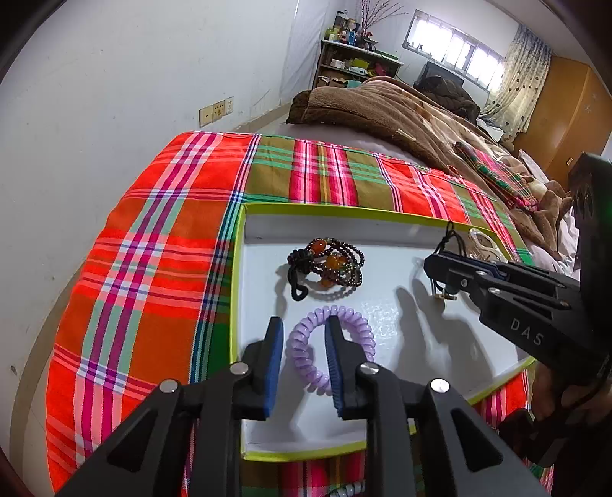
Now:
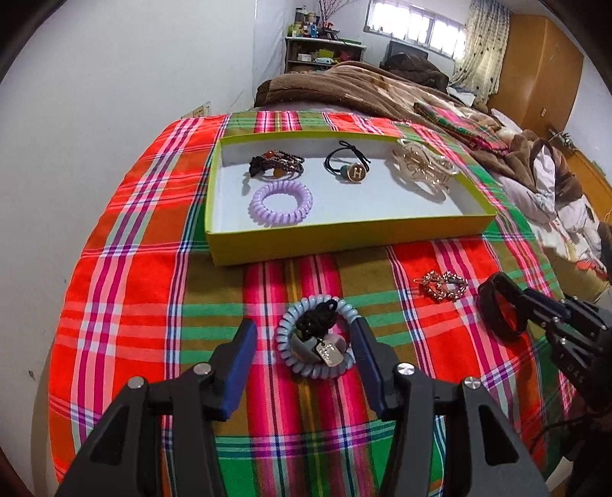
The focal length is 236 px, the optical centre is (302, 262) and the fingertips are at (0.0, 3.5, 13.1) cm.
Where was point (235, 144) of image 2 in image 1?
[266, 215]
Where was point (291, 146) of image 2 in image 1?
[346, 227]
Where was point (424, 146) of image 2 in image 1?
[494, 243]
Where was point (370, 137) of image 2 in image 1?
[444, 222]
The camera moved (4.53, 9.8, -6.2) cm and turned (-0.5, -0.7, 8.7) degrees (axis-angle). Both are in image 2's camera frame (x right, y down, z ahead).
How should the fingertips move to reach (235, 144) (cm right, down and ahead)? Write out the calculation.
Match in image 1: (266, 215)
Lens distortion: too large to triangulate
Depth ≈ 22.6 cm
Right of the camera ≈ -7.2 cm
Down from the camera ≈ -12.9 cm
Offset = (right, down, depth) − fingertips = (-7.2, -12.9, 22.6) − (0.0, 3.5, 13.1) = (-7.2, -16.4, 9.5) cm
Would the fingertips close on that exact spot? no
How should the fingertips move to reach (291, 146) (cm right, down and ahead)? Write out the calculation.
Match in image 1: (346, 227)
Lens distortion: too large to triangulate
Depth ≈ 24.4 cm
Right of the camera ≈ -1.2 cm
Down from the camera ≈ -13.1 cm
Offset = (right, down, depth) − fingertips = (-1.2, -13.1, 24.4) − (0.0, 3.5, 13.1) = (-1.2, -16.6, 11.3) cm
Would the fingertips close on that exact spot? no
